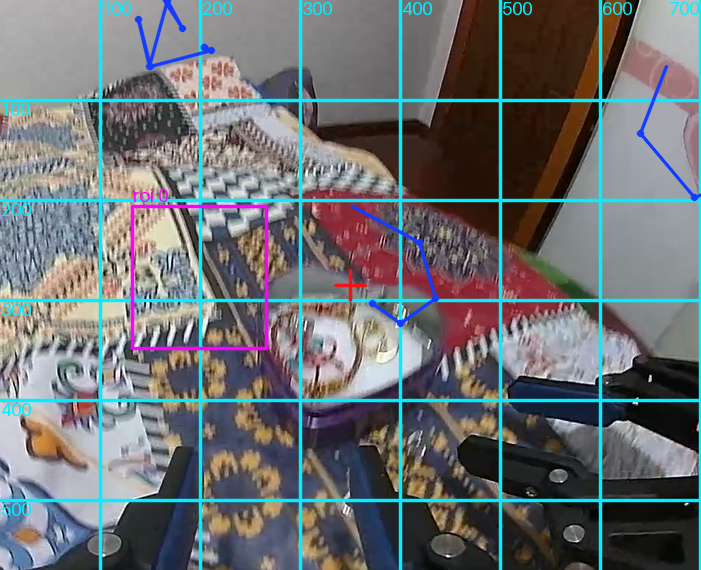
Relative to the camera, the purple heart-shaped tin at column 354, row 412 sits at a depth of 195 mm.
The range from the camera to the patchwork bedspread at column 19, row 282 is 241 mm.
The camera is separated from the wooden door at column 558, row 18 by 1468 mm.
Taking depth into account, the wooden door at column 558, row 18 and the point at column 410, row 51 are 722 mm apart.
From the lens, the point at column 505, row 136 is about 1876 mm away.
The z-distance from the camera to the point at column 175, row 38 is 1231 mm.
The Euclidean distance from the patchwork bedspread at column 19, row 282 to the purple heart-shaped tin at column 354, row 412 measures 232 mm.
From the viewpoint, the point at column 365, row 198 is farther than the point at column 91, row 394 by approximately 192 mm.
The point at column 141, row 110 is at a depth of 616 mm.
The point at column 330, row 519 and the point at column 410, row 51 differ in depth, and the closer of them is the point at column 330, row 519.
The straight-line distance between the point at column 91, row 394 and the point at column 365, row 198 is 274 mm.
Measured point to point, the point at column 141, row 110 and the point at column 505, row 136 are 1664 mm apart.
